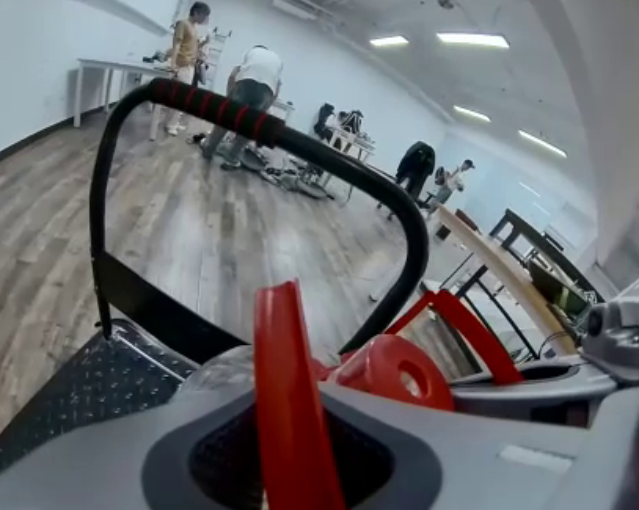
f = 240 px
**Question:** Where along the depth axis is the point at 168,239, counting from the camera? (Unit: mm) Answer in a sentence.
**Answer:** The point at 168,239 sits 1112 mm from the camera.

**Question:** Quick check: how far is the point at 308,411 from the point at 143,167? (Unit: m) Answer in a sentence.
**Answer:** The 3D distance between the point at 308,411 and the point at 143,167 comes to 2.174 m.

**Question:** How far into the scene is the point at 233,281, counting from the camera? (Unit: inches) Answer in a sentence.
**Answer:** In camera coordinates, the point at 233,281 has a depth of 44.3 in.

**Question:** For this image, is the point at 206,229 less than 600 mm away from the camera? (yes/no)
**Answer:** no

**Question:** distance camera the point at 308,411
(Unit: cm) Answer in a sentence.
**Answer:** Along the camera's viewing axis, the point at 308,411 is 7.1 cm out.

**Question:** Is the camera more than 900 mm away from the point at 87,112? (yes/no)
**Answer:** yes

